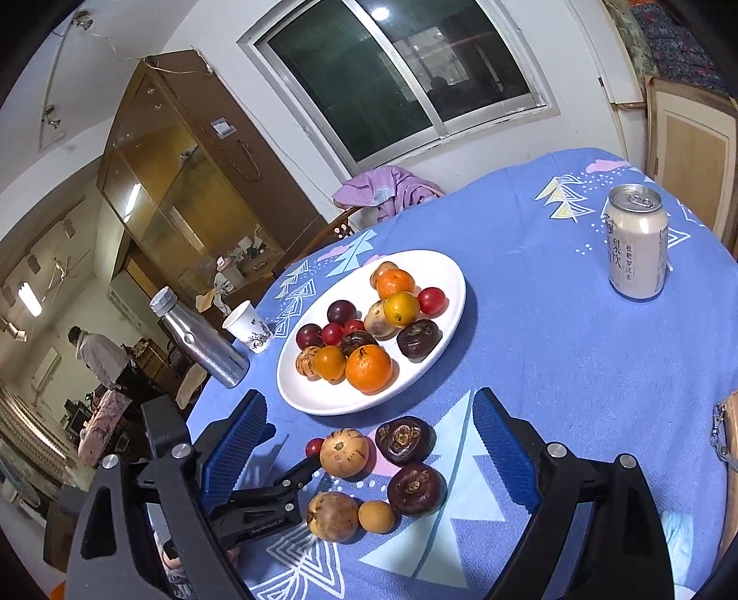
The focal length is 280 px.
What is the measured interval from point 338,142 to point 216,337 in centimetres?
133.6

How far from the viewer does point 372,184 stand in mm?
1087

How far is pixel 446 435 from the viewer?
0.210 metres

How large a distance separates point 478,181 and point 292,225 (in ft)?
3.497

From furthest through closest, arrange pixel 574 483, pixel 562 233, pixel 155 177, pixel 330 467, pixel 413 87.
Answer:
pixel 155 177, pixel 413 87, pixel 562 233, pixel 330 467, pixel 574 483

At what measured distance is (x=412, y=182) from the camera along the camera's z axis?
1000mm

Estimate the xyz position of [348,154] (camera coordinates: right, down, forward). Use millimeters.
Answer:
(-124, -891, 1399)

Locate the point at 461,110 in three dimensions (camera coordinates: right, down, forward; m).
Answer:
(0.431, -0.980, 1.056)

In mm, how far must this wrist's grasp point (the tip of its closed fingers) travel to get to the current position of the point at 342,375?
188

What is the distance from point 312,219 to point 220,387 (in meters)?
1.203

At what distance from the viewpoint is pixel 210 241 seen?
55.83 inches

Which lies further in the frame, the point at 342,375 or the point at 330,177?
the point at 330,177

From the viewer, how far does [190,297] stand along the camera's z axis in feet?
6.111

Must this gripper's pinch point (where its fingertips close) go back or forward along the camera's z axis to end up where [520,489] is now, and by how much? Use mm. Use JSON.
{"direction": "back", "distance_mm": 62}

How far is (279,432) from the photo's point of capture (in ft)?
1.046

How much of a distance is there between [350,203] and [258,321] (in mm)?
851

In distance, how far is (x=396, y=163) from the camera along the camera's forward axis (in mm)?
1303

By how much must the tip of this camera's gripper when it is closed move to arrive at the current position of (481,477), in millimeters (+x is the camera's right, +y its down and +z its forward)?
(78, 80, 39)

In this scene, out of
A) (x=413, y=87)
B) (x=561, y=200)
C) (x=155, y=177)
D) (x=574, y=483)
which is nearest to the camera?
(x=574, y=483)

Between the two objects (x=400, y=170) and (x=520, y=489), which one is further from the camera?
(x=400, y=170)

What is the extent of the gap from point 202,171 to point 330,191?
2.306 feet

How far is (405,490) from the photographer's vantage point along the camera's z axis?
0.573 ft

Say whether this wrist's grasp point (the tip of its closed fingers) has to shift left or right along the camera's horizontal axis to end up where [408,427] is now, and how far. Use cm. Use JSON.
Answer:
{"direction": "right", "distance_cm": 2.9}

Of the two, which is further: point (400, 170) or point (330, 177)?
point (330, 177)

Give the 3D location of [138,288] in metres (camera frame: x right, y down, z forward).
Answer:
(-3.738, -0.420, 3.422)

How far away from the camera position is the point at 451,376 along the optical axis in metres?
0.250

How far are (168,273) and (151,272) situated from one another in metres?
2.248
